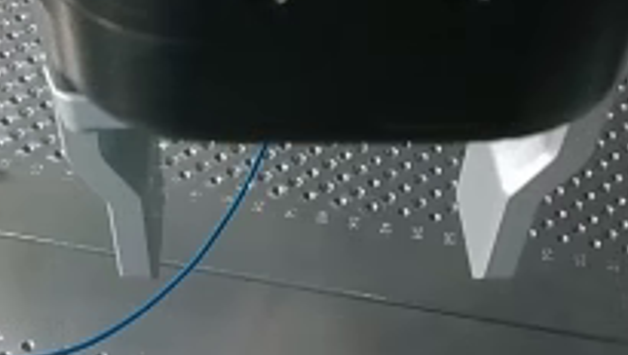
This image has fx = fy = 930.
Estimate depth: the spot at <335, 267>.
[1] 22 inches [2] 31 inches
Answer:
[1] 22 inches
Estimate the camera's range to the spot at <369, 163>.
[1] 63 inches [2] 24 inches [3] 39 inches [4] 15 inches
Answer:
[2] 24 inches
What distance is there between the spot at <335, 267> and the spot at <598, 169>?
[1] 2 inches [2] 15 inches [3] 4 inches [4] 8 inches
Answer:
[4] 8 inches
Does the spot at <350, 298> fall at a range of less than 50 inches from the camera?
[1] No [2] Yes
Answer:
[2] Yes
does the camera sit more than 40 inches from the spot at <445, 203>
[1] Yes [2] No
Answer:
[2] No
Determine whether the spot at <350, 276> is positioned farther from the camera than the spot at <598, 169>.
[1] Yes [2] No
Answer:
[2] No
